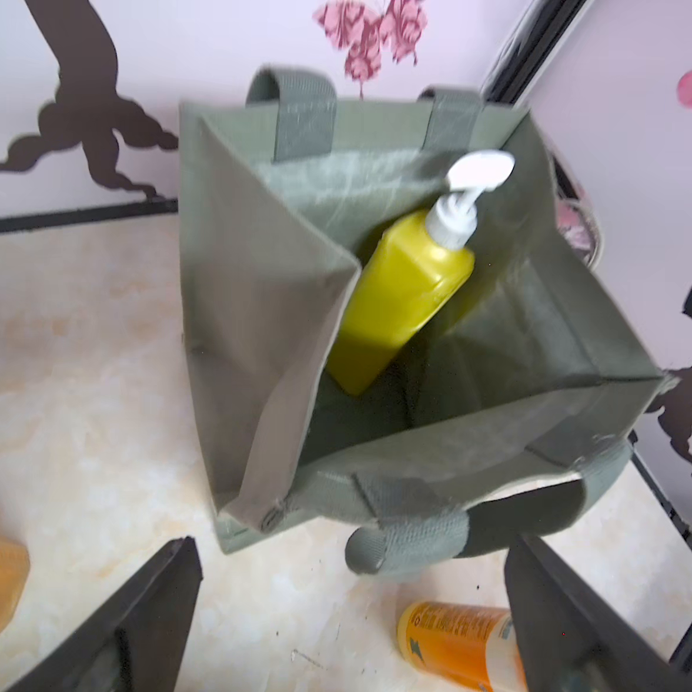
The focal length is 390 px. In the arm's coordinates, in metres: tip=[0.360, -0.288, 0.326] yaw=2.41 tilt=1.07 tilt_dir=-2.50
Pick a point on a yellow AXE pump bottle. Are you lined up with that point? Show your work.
Yellow AXE pump bottle: at (398, 300)
Where the gripper would land if lowered vertically: (230, 595)
Offset right in the picture ~ 0.091 m
Offset up in the picture ~ 0.193 m
Picture right, in the arm's axes = (cos(yaw), sin(yaw)) = (cos(2.41), sin(2.41)) = (-0.744, 0.668)
Picture up, in the arm's axes = (-sin(yaw), cos(yaw)) = (-0.668, -0.744)
Move = offset right * picture right + offset up * picture up = 0.091 * (-0.744, 0.668) + 0.193 * (-0.668, -0.744) = (-0.197, -0.083) m
Target = tip + move = (0.360, -0.288) + (-0.197, -0.083) = (0.163, -0.371) m
Length of the move = sqrt((-0.197)**2 + (-0.083)**2) = 0.214 m
Lined up (within 0.02 m)? 0.214 >= 0.02, so no
